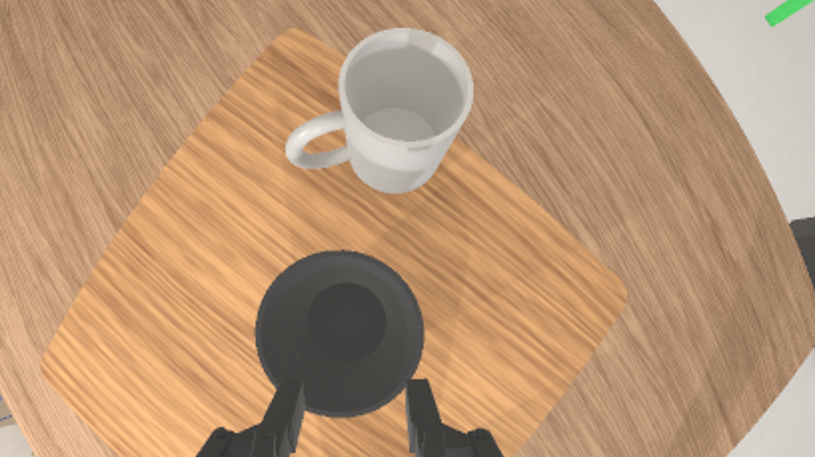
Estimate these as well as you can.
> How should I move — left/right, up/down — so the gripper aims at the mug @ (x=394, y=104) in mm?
21 mm right and 120 mm up
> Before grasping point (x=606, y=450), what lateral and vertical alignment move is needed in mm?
194 mm right and 130 mm down
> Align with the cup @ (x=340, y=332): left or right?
left
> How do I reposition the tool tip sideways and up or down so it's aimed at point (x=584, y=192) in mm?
168 mm right and 62 mm up
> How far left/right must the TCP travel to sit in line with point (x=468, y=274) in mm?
73 mm right
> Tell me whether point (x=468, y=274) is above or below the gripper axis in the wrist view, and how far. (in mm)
3 mm up
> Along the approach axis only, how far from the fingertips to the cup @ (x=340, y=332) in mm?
approx. 128 mm
